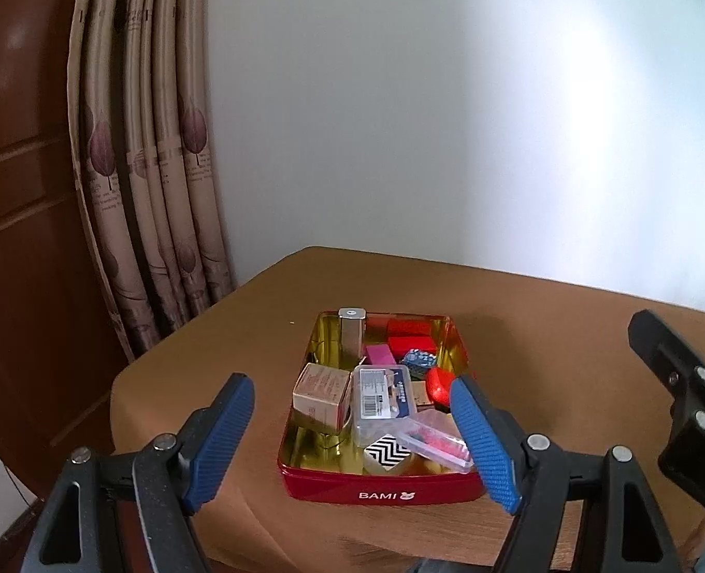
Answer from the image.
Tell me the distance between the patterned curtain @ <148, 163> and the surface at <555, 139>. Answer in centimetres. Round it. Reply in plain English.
About 97 centimeters.

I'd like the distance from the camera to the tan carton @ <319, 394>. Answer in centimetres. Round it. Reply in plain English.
Estimated at 26 centimeters.

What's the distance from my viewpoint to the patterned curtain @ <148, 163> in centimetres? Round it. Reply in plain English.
Its depth is about 68 centimeters.

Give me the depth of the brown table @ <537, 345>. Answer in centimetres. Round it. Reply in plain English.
Roughly 44 centimeters from the viewpoint.

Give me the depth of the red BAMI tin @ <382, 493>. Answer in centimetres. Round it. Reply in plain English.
About 22 centimeters.

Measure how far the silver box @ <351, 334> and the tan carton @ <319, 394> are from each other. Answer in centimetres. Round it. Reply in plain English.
About 11 centimeters.

